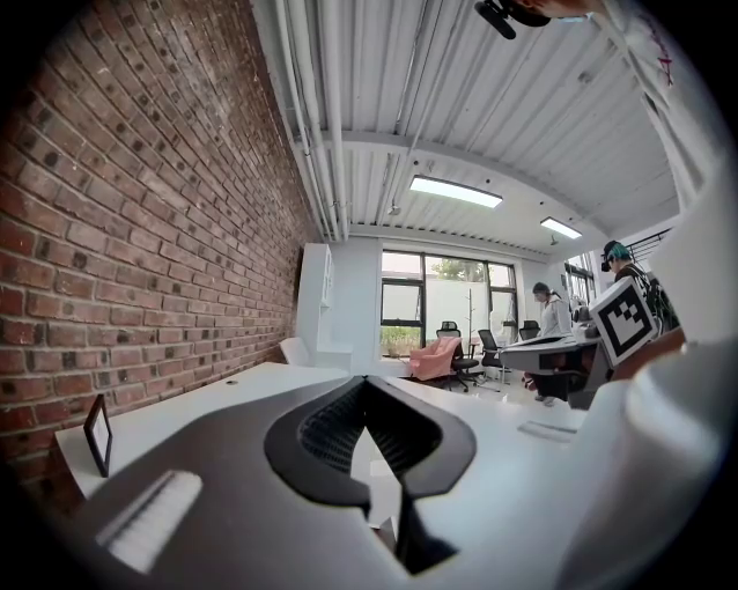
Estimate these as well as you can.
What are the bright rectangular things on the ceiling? Ceiling lights
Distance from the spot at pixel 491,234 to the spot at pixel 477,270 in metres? 0.91 m
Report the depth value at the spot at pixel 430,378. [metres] 2.89 m
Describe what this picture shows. A fisheye view from a gripper over a white desk in an office with a brick wall, chairs, a large window and people in the background.
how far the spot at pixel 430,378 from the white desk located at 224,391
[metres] 3.10 m
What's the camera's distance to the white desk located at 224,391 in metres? 0.57 m
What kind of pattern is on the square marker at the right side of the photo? Black and white blocky squares
